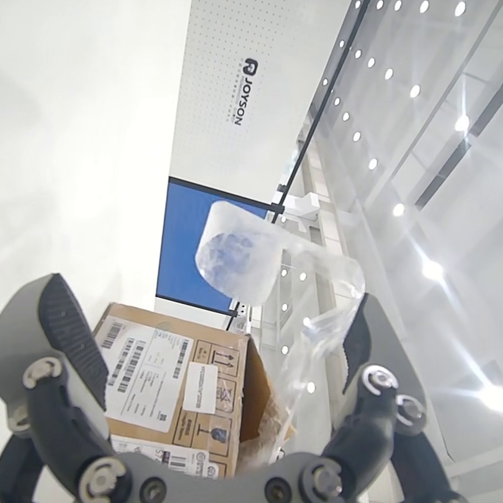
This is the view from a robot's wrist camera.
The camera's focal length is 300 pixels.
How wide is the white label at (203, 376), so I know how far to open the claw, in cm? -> Approximately 2.9 cm
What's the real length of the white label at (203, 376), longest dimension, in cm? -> Approximately 4.6 cm
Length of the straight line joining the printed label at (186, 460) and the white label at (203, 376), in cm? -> Approximately 7.7 cm
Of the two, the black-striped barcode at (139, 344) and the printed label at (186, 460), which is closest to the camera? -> The printed label
